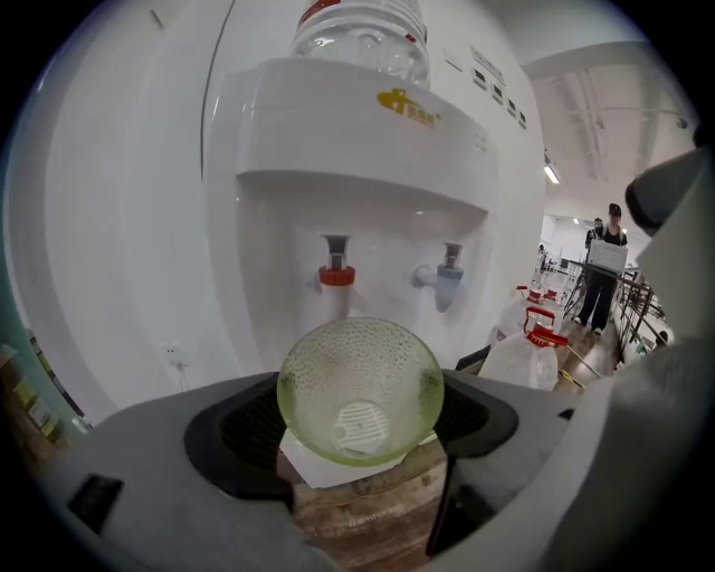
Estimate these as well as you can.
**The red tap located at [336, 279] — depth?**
I'd say 11.0 cm.

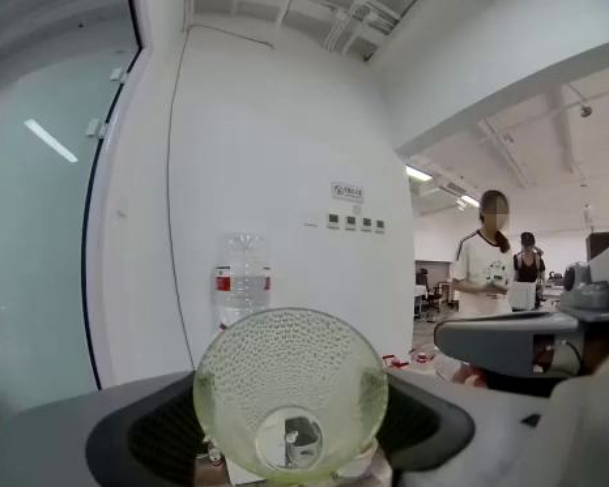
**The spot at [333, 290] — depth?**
I'd say 124.9 cm.

